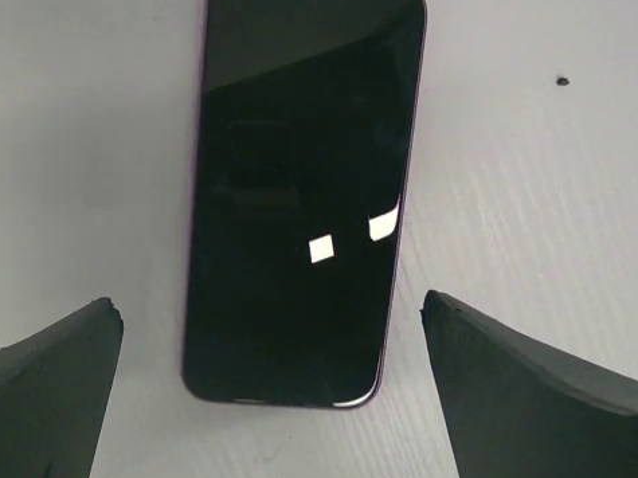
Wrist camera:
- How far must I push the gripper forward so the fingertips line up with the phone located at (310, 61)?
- 0.070 m
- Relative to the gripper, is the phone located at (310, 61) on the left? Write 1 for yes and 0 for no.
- 0
